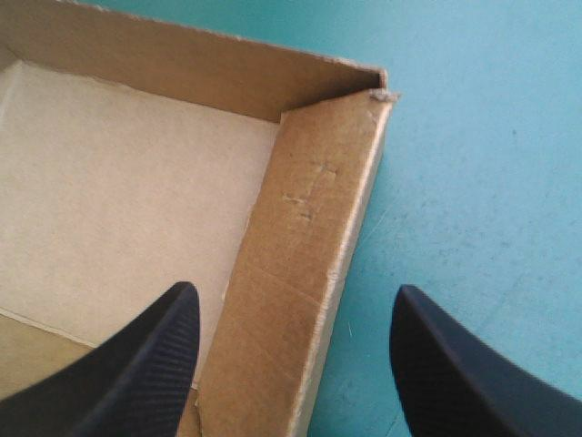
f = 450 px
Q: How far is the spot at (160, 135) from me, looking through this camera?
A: Roughly 30.3 centimeters
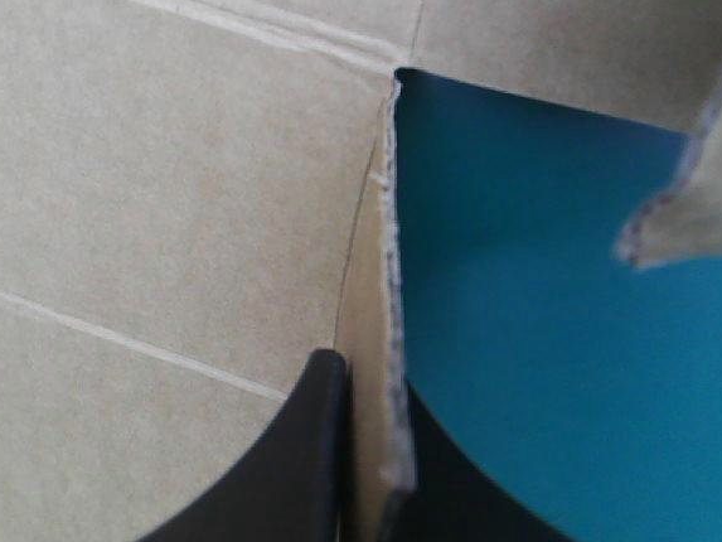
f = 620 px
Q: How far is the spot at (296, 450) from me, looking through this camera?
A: Roughly 8.4 centimeters
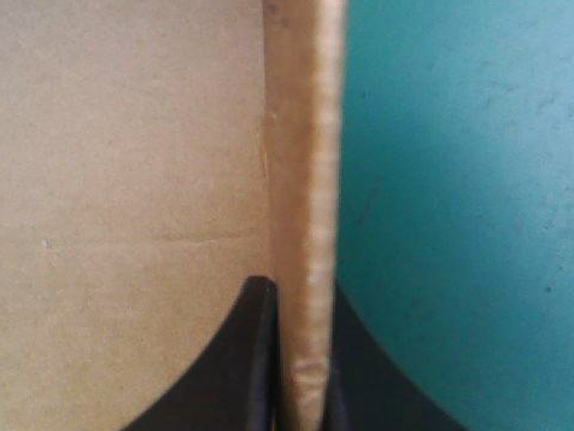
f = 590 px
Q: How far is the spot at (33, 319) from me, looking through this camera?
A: Roughly 18.5 centimeters
